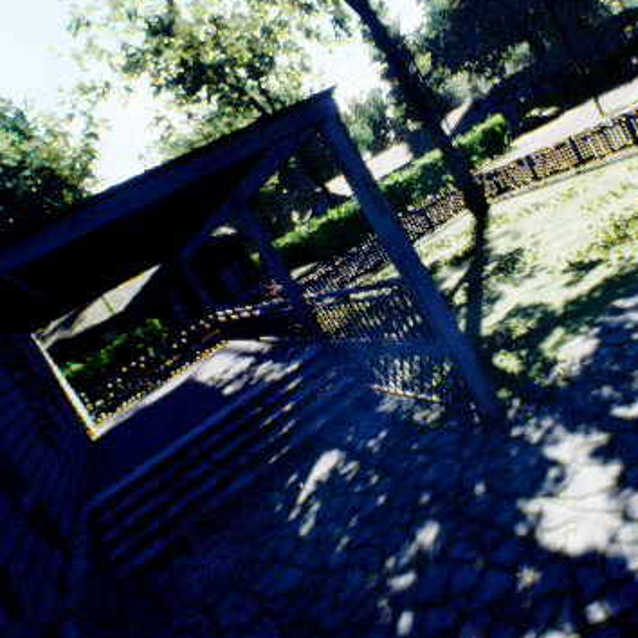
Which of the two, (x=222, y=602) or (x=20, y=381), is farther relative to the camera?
(x=20, y=381)

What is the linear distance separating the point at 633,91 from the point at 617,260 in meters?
33.5

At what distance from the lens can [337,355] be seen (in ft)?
38.1

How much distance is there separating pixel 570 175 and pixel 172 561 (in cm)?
1760

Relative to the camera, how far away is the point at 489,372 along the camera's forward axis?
8510mm

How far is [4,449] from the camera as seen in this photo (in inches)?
329

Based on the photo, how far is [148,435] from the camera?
1349 centimetres

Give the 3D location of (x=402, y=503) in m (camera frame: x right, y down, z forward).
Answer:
(1.00, 2.07, 6.72)

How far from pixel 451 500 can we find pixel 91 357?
112 feet

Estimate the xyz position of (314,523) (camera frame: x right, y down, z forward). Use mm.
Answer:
(11, 2515, 7589)

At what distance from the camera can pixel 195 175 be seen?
6015 millimetres

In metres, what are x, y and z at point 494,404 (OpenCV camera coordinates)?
(2.23, 1.06, 7.11)

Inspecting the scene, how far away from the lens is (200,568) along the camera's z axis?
27.6ft

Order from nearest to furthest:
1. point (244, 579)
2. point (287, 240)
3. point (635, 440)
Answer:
point (635, 440), point (244, 579), point (287, 240)

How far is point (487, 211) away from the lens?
22.6 m

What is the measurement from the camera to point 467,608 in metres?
4.74

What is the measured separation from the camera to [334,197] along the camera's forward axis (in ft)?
179

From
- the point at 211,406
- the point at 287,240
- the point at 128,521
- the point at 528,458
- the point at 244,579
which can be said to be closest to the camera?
the point at 528,458

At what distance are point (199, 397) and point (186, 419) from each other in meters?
1.54

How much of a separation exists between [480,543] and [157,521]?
5.81 m

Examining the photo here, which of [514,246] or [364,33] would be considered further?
[364,33]

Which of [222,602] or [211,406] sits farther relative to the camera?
[211,406]

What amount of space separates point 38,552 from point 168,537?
246 cm
